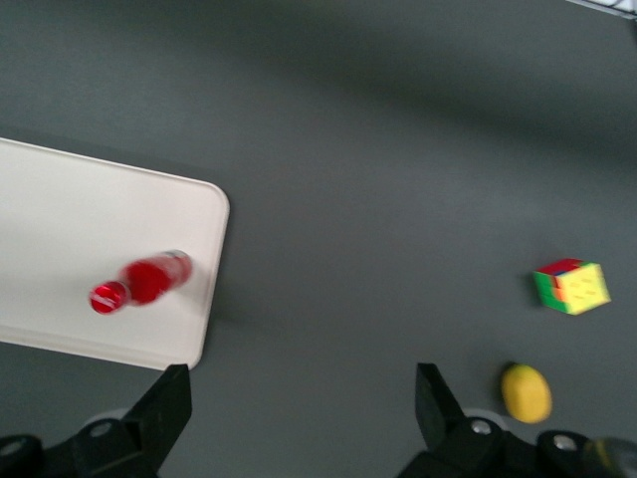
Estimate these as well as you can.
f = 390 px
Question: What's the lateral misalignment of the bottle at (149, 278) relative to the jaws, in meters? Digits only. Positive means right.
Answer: -0.172

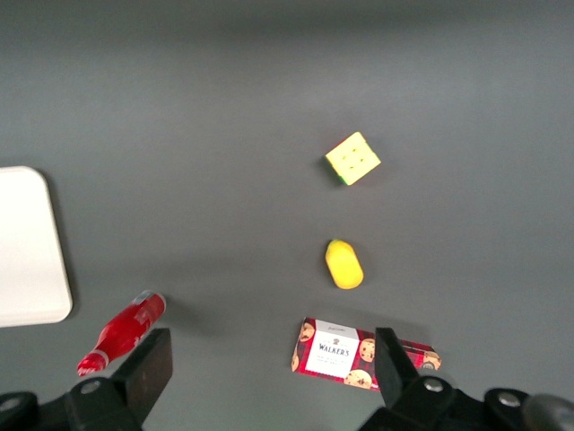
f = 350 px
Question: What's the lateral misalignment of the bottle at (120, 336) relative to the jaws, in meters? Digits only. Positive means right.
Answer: -0.230

